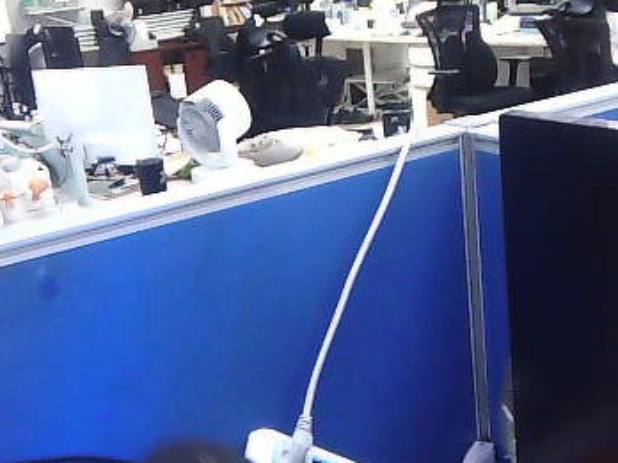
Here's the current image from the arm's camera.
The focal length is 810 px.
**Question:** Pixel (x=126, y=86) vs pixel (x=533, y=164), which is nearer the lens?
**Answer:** pixel (x=533, y=164)

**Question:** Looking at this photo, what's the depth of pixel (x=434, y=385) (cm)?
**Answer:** 92.8

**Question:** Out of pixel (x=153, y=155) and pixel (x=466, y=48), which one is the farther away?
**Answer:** pixel (x=466, y=48)

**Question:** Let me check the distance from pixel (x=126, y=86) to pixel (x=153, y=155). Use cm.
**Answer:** 23.6

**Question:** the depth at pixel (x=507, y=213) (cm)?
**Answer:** 60.8

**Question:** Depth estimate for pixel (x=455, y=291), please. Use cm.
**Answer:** 91.2

